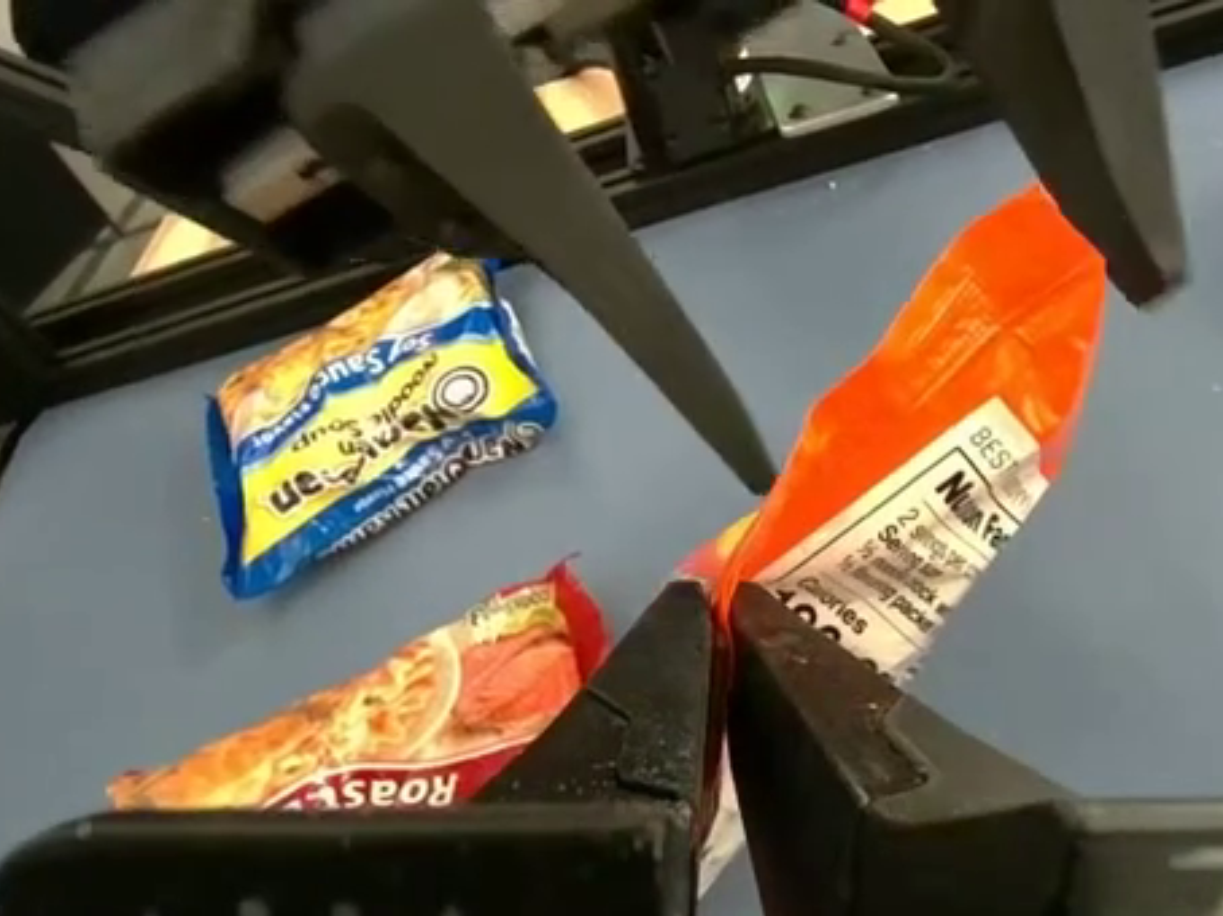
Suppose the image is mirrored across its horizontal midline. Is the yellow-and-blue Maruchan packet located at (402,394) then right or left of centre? left
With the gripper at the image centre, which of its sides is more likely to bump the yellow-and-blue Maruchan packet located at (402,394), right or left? left
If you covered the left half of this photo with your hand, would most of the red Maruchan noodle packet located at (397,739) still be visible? no
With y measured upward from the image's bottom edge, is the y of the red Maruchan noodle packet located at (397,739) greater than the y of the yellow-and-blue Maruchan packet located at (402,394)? no
